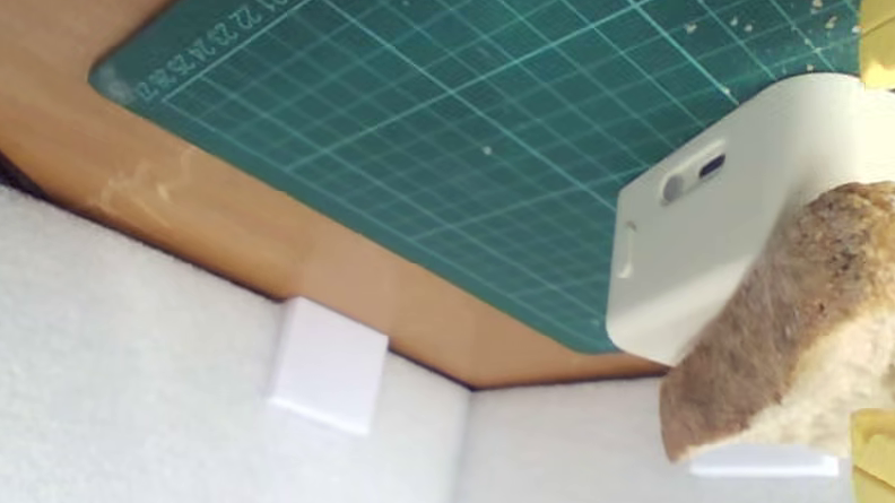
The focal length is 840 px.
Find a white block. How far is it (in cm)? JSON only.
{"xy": [333, 347], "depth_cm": 52.0}
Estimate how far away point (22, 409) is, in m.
0.411
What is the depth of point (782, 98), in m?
0.249
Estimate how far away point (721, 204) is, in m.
0.261
